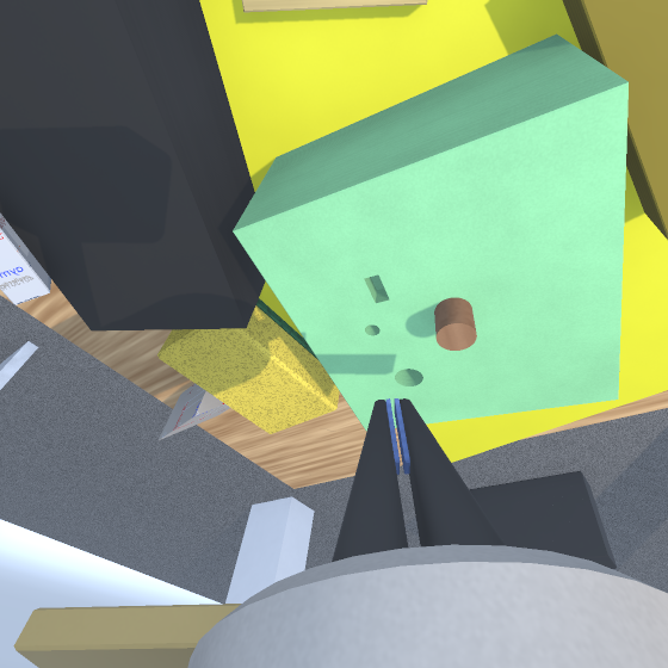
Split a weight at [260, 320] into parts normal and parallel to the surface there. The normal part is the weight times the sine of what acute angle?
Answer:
~1°
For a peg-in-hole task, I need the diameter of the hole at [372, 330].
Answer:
~0.6 centimeters
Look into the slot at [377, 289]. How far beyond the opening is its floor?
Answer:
~0.8 centimeters
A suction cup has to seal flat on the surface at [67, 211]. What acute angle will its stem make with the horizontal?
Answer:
~90°
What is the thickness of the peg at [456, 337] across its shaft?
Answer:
~1.4 centimeters
